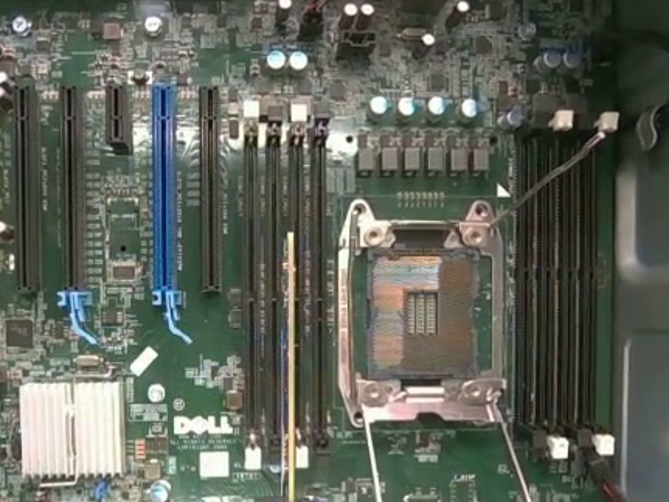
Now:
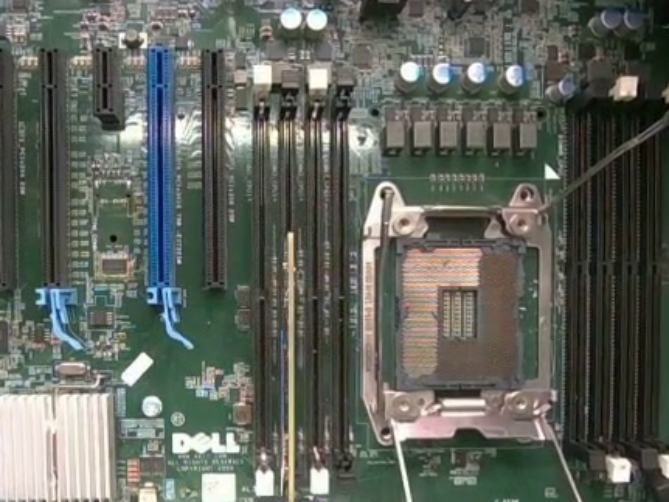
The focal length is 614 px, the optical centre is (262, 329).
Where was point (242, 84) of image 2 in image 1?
[235, 115]
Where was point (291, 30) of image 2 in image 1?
[276, 69]
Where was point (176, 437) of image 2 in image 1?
[177, 420]
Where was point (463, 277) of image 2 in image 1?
[425, 281]
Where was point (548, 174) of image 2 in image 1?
[500, 193]
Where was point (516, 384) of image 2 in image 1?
[471, 374]
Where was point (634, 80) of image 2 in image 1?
[569, 113]
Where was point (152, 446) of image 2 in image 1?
[157, 428]
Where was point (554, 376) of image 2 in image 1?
[506, 368]
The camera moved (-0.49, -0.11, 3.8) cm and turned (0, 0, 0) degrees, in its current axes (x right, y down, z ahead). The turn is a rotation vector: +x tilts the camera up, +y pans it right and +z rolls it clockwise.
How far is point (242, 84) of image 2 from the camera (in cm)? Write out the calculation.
In image 1: (235, 115)
Lens distortion: small
Without the rotation = (235, 115) rotated by (0, 0, 0) degrees = (235, 115)
Parallax in y = 115 - 84 = 31 px
Pixels from centre = 115 - 329 = -214 px
Depth = (focal length · move down - pixels from centre · move ahead) / parallax = (614 · (-0.11) - (-214) · 3.8) / 31 = (-67.54 - (-813.2)) / 31 = 745.66 / 31 = 24.1 cm
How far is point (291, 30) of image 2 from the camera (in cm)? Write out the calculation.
In image 1: (276, 69)
Lens distortion: small
Without the rotation = (276, 69) rotated by (0, 0, 0) degrees = (276, 69)
Parallax in y = 69 - 30 = 39 px
Pixels from centre = 69 - 329 = -260 px
Depth = (focal length · move down - pixels from centre · move ahead) / parallax = (614 · (-0.11) - (-260) · 3.8) / 39 = (-67.54 - (-988)) / 39 = 920.46 / 39 = 23.6 cm
